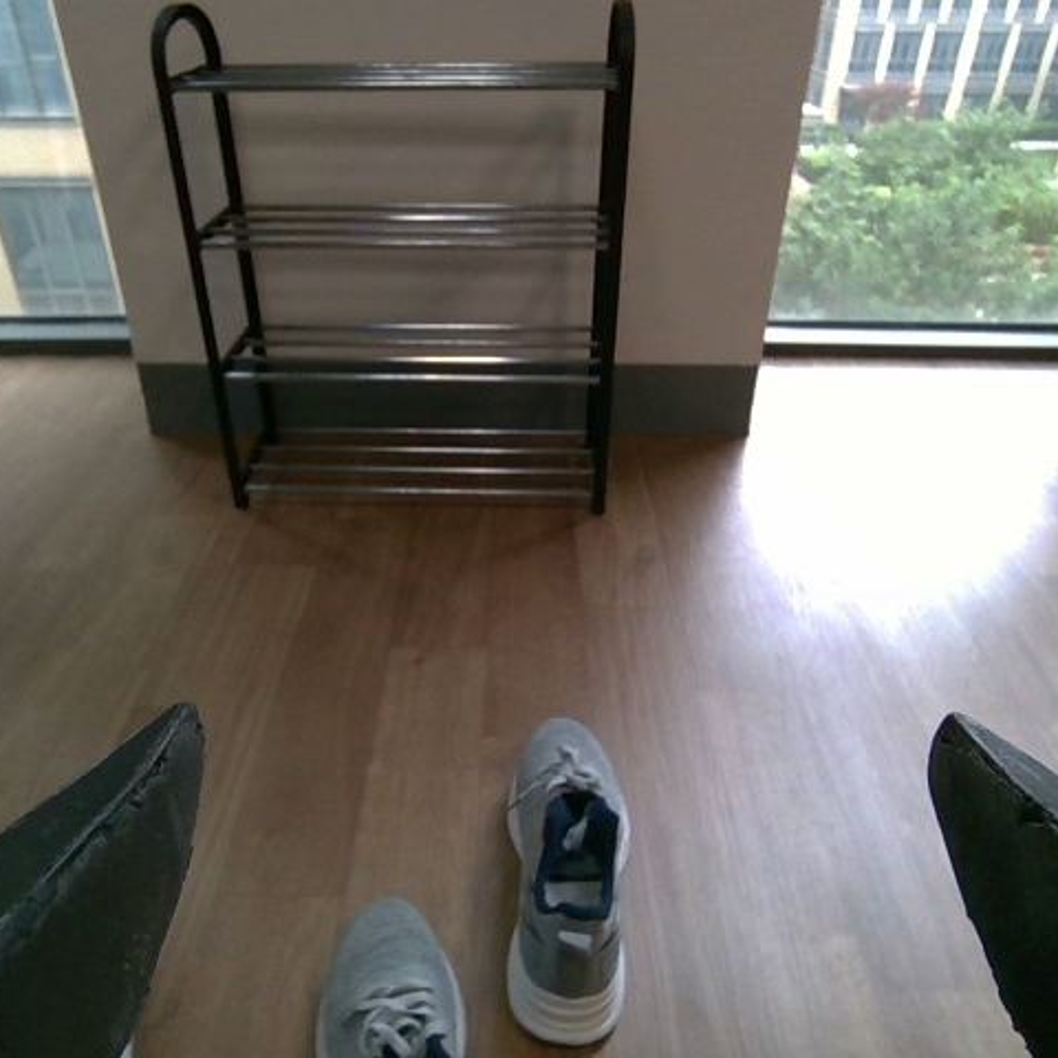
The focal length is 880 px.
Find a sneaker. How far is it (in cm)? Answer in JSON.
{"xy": [391, 1003], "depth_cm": 53.1}
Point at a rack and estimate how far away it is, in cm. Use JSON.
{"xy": [298, 351], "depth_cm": 118.6}
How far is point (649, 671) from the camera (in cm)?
86.9
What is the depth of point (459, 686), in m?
0.850
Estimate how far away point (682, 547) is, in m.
1.055
